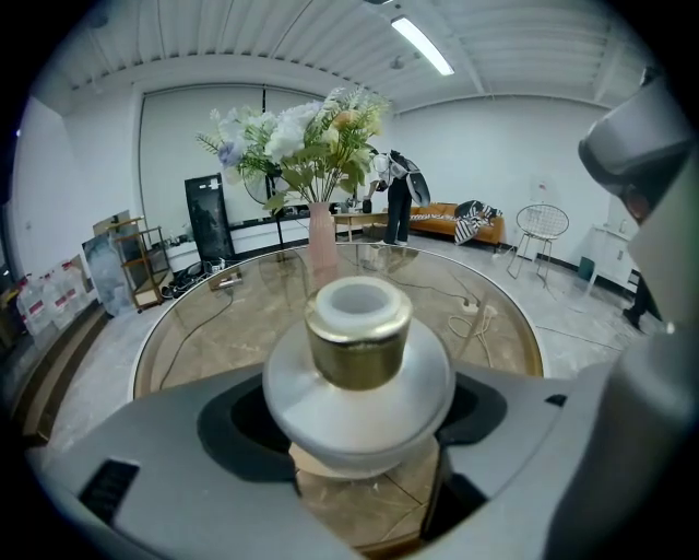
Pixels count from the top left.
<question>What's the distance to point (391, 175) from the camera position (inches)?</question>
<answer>Roughly 65.4 inches from the viewpoint.</answer>
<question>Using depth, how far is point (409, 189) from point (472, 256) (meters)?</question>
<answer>Somewhere around 1.137 meters.</answer>
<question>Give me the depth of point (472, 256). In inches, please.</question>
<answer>Somewhere near 70.5 inches.</answer>
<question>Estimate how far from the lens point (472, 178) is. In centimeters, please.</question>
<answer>Maybe 221.2 centimeters.</answer>
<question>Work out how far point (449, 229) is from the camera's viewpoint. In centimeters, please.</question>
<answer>Estimated at 230.7 centimeters.</answer>
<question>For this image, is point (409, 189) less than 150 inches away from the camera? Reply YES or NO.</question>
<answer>YES</answer>
